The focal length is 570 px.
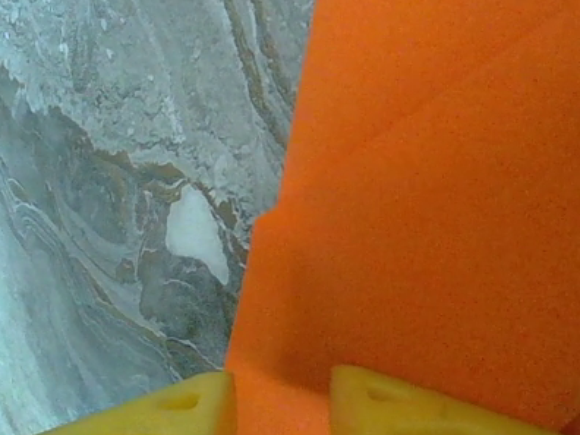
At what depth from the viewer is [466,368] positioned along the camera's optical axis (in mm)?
79

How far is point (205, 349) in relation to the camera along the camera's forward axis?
12.6 cm

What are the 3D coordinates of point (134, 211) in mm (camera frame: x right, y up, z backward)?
(-37, 1, -136)

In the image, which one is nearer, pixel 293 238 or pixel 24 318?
pixel 293 238

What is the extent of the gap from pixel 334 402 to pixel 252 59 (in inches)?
2.27

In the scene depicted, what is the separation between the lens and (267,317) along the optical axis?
10.3cm

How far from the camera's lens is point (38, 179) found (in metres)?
0.171

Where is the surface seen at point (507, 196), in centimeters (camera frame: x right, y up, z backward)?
(2.7, 0.3, -7.0)

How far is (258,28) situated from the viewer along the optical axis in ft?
0.313

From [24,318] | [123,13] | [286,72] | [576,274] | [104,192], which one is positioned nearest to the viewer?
[576,274]

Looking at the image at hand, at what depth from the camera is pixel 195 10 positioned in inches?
4.16

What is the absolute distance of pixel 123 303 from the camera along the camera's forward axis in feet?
0.486

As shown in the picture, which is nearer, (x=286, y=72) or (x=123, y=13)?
(x=286, y=72)

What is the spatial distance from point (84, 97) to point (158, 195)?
0.037 m

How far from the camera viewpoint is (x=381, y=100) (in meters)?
0.080

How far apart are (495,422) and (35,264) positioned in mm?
157

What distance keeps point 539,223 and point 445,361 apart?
0.080ft

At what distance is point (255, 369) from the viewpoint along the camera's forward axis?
0.354 ft

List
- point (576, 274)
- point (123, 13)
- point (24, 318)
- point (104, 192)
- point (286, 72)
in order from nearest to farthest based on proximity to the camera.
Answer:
1. point (576, 274)
2. point (286, 72)
3. point (123, 13)
4. point (104, 192)
5. point (24, 318)

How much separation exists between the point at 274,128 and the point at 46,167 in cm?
9.7

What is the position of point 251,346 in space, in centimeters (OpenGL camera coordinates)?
(-0.7, -2.4, -10.8)

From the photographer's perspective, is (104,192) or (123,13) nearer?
(123,13)

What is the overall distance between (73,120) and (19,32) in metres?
0.039
